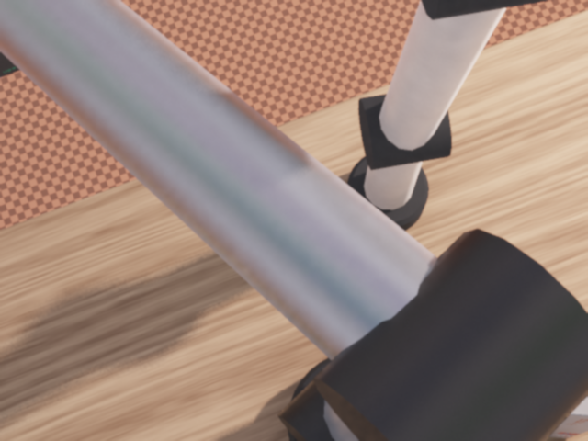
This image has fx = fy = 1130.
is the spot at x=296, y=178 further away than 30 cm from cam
Yes.

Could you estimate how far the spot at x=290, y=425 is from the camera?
Approximately 86.9 cm.

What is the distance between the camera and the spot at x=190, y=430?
The camera is 100.0 cm from the spot at x=190, y=430.

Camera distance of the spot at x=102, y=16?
Maybe 65.0 cm.

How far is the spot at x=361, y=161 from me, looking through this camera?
The depth is 103.4 cm.

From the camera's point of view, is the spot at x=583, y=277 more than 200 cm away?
No.

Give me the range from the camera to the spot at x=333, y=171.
Roughly 106.6 cm.

